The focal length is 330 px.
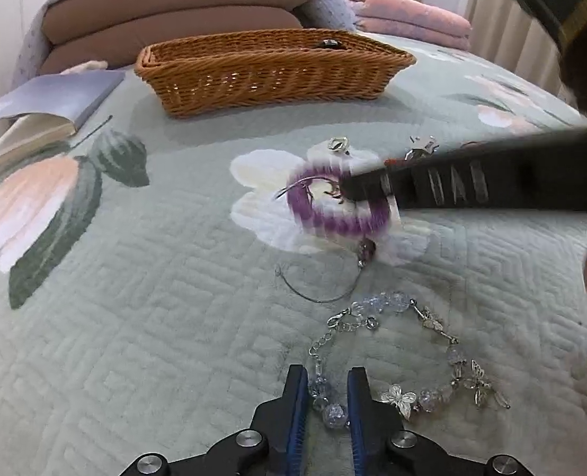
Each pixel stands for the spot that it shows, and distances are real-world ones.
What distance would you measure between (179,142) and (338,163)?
0.430 feet

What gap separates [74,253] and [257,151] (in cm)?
14.4

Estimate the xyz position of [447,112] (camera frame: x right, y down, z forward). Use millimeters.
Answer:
(185, -164, 356)

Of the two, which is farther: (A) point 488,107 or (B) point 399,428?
(A) point 488,107

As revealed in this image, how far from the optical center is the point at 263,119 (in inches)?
11.20

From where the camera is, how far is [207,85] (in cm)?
26.8

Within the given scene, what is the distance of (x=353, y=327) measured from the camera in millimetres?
130

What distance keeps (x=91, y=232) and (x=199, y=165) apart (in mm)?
88

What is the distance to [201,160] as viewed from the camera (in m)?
0.227

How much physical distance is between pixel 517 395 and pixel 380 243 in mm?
104

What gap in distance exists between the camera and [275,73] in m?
0.281

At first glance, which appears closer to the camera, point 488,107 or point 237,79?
point 237,79

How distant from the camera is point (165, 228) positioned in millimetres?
172

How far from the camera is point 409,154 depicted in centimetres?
23.9

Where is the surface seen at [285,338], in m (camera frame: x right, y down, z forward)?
(-0.004, 0.040, 0.126)

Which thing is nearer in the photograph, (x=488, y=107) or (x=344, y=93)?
(x=344, y=93)

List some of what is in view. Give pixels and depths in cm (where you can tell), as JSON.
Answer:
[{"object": "pendant", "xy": [366, 251], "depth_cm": 16.3}, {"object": "open book", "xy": [37, 111]}, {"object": "basket", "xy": [279, 66], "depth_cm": 27.2}]

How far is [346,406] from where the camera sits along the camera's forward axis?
0.105 meters
